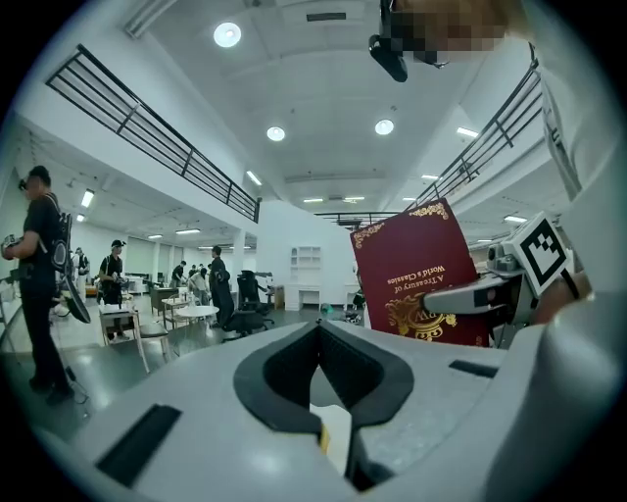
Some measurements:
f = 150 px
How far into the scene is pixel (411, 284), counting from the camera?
201 millimeters.

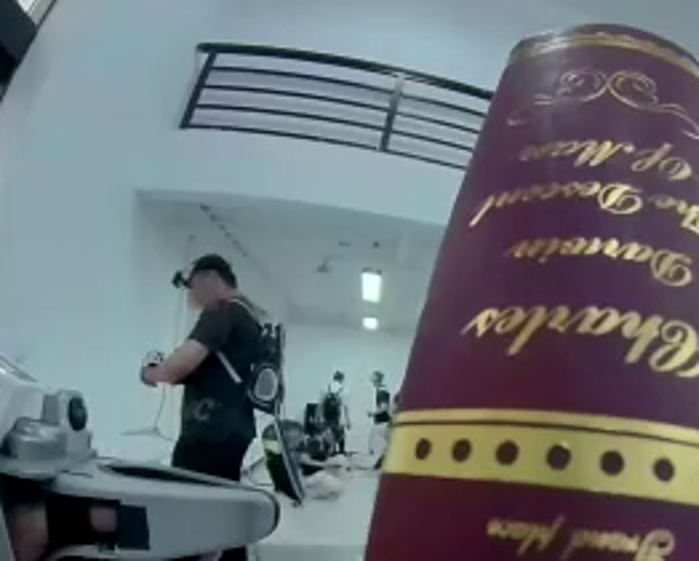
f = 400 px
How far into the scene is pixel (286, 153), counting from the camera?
3111 millimeters.

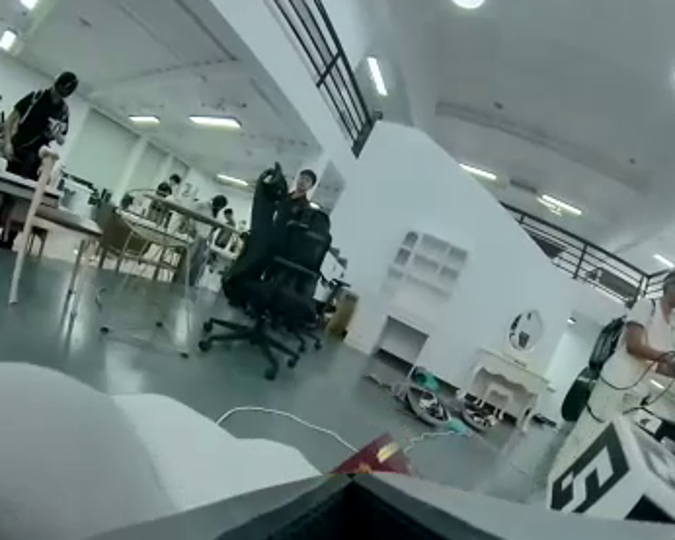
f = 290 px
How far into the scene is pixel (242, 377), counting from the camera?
1363 millimeters.

